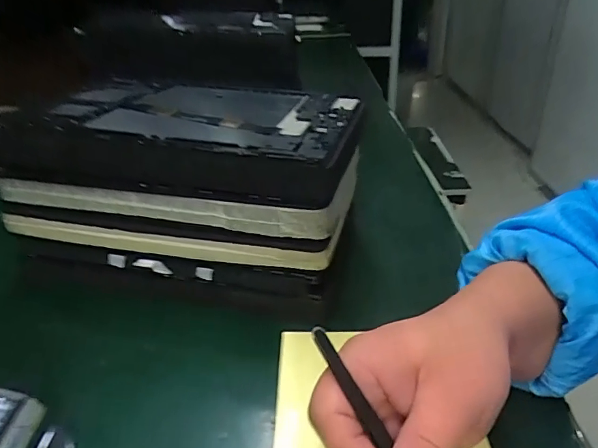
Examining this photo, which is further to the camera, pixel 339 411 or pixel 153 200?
pixel 153 200

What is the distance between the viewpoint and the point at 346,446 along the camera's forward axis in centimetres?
19.9

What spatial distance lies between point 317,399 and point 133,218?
18.6cm

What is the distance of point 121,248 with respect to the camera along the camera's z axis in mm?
339

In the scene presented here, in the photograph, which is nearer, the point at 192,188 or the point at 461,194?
the point at 192,188

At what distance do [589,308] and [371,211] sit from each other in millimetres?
211

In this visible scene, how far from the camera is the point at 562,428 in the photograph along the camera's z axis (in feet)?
1.06

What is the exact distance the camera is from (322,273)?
314 mm

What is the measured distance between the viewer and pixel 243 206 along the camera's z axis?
0.977ft

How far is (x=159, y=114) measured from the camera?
35.8 centimetres

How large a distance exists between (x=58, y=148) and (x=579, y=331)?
1.135 feet

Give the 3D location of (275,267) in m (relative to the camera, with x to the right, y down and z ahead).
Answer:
(-0.016, 0.030, 0.316)

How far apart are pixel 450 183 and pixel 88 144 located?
121.0 centimetres

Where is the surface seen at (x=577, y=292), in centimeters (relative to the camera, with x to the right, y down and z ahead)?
(15.4, 3.8, 24.3)

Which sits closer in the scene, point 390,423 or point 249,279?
point 390,423

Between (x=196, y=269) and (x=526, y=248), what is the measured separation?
0.22 metres

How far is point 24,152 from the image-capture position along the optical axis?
32.7cm

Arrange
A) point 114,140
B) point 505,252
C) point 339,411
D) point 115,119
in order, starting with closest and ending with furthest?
point 339,411 → point 505,252 → point 114,140 → point 115,119

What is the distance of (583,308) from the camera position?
24.2 cm

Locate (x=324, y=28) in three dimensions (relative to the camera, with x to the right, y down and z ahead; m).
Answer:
(0.083, -0.639, 1.495)

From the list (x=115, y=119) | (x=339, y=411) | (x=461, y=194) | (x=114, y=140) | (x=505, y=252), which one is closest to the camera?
(x=339, y=411)

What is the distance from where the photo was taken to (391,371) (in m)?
0.21

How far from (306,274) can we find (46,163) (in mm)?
191
